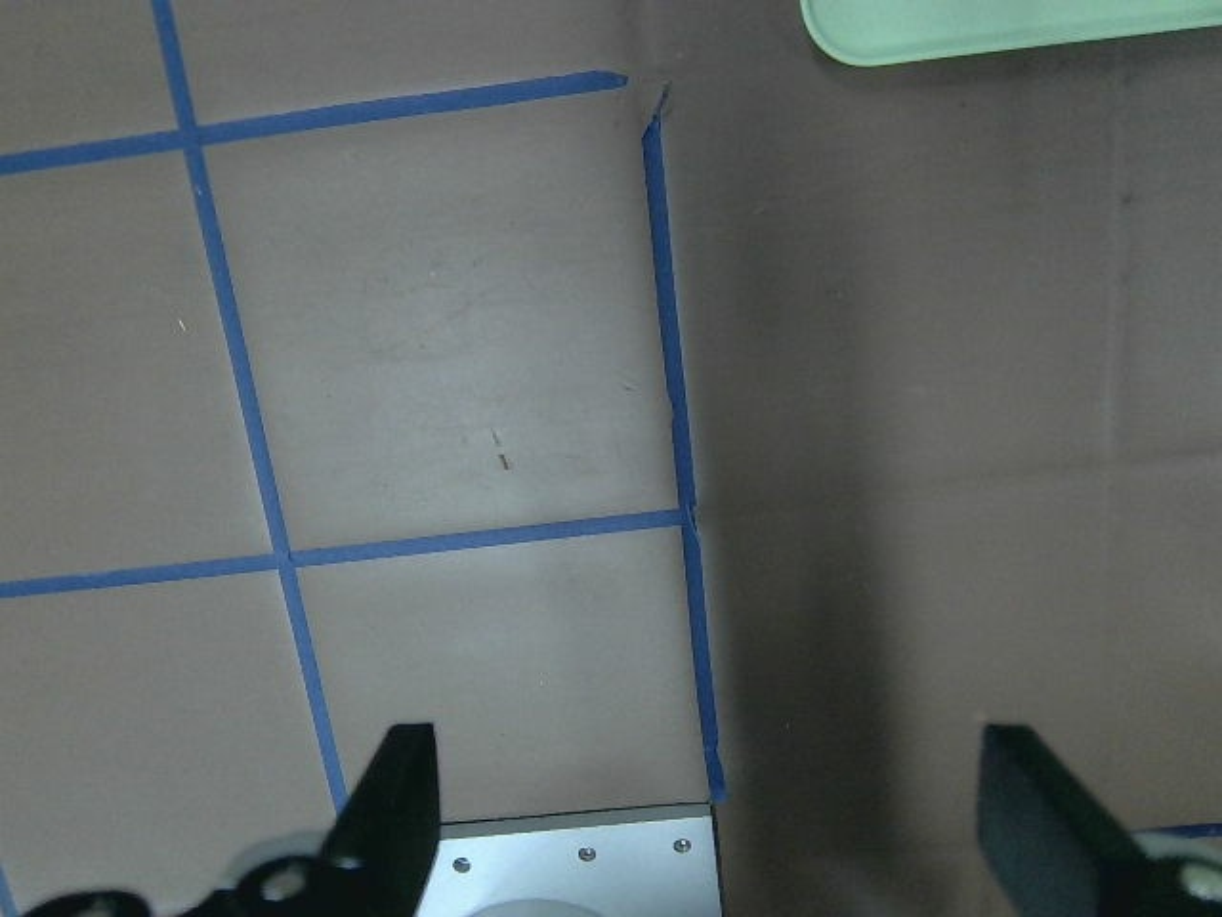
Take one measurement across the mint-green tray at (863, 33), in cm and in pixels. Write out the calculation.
Real size ~ 17.8 cm
Edge pixels: (810, 32), (1163, 32)
Size in the image = 1163 - 810 = 353 px
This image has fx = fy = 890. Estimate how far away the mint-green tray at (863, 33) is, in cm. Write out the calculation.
Distance from the camera = focal length * real size / size in the image = 890 * 17.8 / 353 = 44.9 cm
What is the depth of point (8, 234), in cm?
47.9
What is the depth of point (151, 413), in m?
0.51
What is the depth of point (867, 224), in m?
0.47
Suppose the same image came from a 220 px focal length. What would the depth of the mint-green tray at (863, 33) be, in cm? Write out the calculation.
Distance from the camera = focal length * real size / size in the image = 220 * 17.8 / 353 = 11.1 cm
